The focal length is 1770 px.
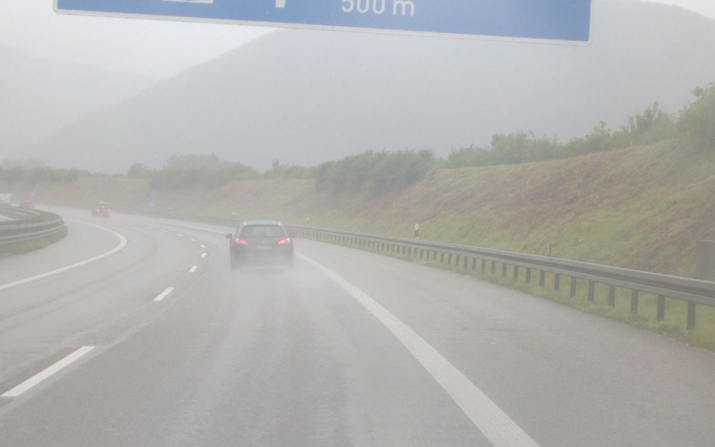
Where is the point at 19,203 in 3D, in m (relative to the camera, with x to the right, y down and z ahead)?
(-6.85, -0.40, 35.85)

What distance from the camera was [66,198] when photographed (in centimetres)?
3599

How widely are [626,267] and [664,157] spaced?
2380 millimetres

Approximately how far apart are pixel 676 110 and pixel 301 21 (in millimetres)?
7882

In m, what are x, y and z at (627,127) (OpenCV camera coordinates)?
(5.55, -1.96, 36.34)

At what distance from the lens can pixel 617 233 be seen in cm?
3639

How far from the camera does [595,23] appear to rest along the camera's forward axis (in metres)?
36.3

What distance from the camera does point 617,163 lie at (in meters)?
36.4

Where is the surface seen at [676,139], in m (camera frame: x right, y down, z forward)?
(6.54, -1.70, 36.22)

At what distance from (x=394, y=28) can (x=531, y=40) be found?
2.84 metres

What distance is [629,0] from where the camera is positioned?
36175 mm

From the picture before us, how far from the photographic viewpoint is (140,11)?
3585 cm

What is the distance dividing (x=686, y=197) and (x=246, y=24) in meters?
9.66

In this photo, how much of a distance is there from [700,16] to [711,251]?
15.6 ft

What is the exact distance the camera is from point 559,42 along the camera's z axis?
119 ft

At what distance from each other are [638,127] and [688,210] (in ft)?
6.42

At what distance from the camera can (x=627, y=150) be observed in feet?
119

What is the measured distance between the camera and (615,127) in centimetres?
3638
